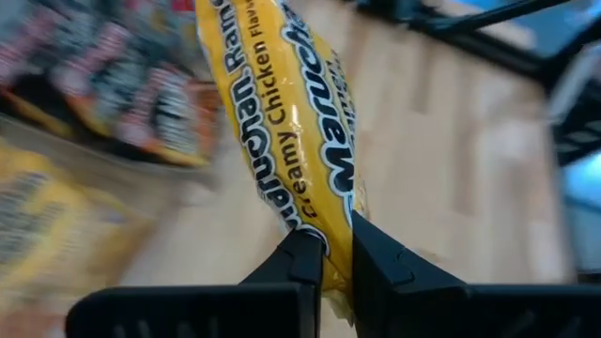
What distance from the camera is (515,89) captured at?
24.53 inches

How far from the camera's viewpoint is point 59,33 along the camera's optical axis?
0.303 meters

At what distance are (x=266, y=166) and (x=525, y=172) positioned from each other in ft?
1.840

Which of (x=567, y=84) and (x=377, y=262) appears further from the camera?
(x=567, y=84)

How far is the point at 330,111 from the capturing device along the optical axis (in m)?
0.097

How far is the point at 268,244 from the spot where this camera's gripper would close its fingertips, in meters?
0.242

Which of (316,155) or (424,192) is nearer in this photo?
(316,155)

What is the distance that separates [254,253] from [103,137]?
19.4 centimetres

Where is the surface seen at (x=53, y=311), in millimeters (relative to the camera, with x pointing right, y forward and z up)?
(-190, 228, -106)

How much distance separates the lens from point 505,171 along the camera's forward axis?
1.614ft

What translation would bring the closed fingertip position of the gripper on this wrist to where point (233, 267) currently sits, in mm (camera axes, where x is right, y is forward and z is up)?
(-83, 208, -81)

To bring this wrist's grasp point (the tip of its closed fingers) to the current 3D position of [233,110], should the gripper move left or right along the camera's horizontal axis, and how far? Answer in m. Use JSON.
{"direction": "left", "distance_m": 0.033}

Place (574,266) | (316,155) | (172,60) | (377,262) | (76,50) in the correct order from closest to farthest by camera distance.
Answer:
(377,262) < (316,155) < (76,50) < (172,60) < (574,266)

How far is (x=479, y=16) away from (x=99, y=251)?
70.8cm

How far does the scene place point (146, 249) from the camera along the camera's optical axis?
0.305 m

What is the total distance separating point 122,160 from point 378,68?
432mm

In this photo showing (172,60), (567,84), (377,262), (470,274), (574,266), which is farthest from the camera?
(567,84)

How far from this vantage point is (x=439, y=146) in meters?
0.481

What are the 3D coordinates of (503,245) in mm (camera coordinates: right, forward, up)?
(277, 416, -102)

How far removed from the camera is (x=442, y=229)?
0.405 meters

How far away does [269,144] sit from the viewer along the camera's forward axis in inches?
3.65

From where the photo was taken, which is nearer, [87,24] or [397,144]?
[87,24]

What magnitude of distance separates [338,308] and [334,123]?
0.054 metres

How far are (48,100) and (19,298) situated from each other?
0.165 m

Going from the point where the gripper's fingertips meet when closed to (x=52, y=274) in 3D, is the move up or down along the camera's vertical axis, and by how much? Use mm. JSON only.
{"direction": "down", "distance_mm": 60}

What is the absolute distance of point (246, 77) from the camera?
9.9cm

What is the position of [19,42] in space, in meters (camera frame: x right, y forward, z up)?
(-0.264, 0.280, 0.120)
